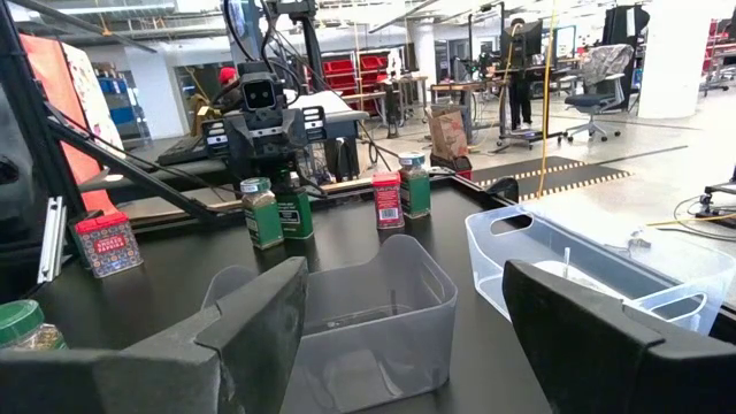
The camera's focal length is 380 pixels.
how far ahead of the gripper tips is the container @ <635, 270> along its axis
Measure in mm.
It's 251 millimeters.

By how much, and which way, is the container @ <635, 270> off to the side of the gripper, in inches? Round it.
It's 11 inches to the right.

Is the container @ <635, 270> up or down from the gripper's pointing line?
It's down.

